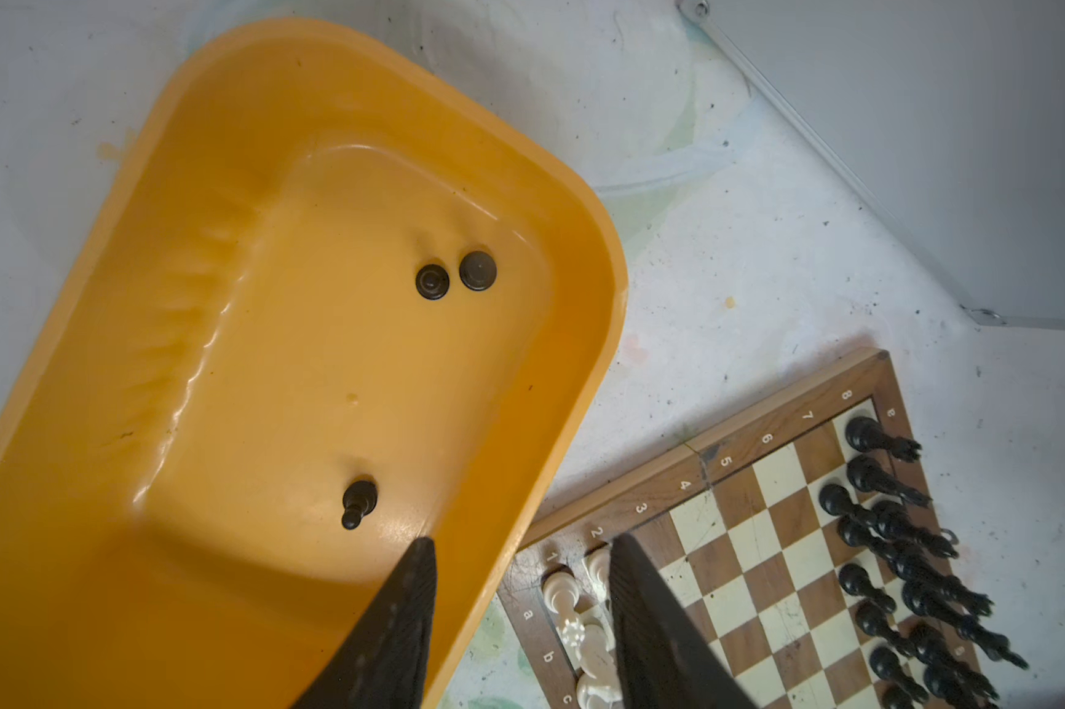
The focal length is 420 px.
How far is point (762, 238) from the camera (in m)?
0.226
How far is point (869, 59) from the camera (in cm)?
16.8
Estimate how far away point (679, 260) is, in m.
0.221
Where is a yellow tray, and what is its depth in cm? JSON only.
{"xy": [237, 387], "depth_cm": 19.3}
